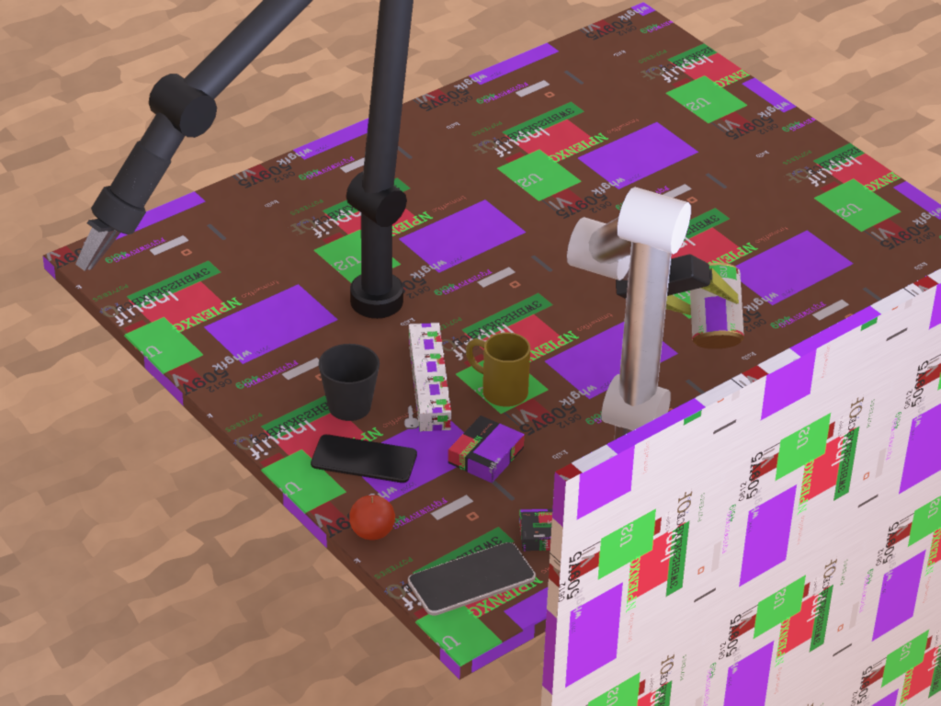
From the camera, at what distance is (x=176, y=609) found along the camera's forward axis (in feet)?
14.608

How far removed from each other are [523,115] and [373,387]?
78.8cm

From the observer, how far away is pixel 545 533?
3.440m

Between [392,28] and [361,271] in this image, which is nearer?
[392,28]

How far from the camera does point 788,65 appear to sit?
5.783 metres

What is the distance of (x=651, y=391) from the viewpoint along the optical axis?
132.90 inches

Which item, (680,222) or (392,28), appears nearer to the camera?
(680,222)

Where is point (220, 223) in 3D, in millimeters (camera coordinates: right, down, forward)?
(-395, -204, 3983)

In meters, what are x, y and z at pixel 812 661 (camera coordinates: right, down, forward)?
(0.471, 0.424, 3.473)

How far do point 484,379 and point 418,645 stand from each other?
88.0cm

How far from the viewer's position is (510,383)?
3.642 metres

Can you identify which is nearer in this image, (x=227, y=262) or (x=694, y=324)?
(x=694, y=324)

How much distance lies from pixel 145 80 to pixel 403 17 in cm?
226.7

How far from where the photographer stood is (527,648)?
4.399 m

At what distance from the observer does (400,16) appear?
11.512 feet

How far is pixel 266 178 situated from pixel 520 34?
6.208ft

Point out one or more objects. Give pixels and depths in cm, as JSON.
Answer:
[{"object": "cup", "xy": [349, 380], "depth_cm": 367.0}, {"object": "mug", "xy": [503, 368], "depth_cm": 362.3}]

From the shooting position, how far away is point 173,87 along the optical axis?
3271mm
